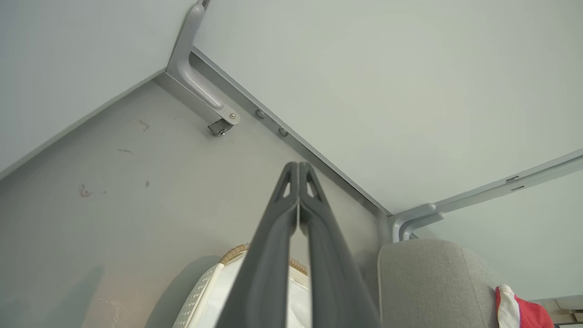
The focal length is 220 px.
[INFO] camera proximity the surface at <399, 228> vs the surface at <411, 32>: the surface at <411, 32>
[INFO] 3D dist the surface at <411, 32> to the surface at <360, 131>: 27.8 centimetres
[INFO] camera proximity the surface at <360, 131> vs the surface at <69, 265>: the surface at <69, 265>
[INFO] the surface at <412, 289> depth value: 50.8 centimetres
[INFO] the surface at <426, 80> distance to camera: 52.1 centimetres
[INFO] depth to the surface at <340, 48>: 51.8 centimetres
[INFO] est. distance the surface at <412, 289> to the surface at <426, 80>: 49.8 centimetres
